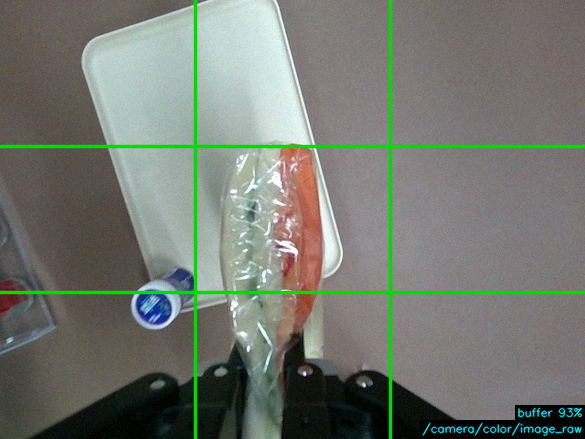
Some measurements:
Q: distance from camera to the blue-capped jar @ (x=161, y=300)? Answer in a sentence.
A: The distance from the camera to the blue-capped jar @ (x=161, y=300) is 41 centimetres.
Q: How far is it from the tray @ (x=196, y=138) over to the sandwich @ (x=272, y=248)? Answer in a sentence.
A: The distance separating the tray @ (x=196, y=138) and the sandwich @ (x=272, y=248) is roughly 37 centimetres.
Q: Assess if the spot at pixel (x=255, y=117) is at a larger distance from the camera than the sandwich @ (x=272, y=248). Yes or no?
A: yes
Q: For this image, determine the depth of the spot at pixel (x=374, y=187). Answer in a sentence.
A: The range from the camera to the spot at pixel (x=374, y=187) is 46 centimetres.
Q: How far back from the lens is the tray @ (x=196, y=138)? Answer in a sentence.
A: The tray @ (x=196, y=138) has a depth from the camera of 46 centimetres.
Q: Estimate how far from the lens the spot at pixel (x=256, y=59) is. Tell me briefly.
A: The spot at pixel (x=256, y=59) sits 45 centimetres from the camera.
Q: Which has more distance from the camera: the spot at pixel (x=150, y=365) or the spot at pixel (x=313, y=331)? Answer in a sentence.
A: Comparing the spot at pixel (x=313, y=331) with the spot at pixel (x=150, y=365), the object at greater depth is the spot at pixel (x=150, y=365).
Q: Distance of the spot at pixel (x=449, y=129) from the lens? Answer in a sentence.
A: Along the camera's viewing axis, the spot at pixel (x=449, y=129) is 45 centimetres out.
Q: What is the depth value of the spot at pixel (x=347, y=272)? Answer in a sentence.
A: From the lens, the spot at pixel (x=347, y=272) is about 48 centimetres away.
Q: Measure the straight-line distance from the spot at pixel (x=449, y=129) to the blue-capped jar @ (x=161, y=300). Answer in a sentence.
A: The estimated distance from the blue-capped jar @ (x=161, y=300) to the spot at pixel (x=449, y=129) is 41 centimetres.
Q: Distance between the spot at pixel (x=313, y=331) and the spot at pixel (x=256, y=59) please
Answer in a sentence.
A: Measured in 3D, the distance from the spot at pixel (x=313, y=331) to the spot at pixel (x=256, y=59) is 39 centimetres.
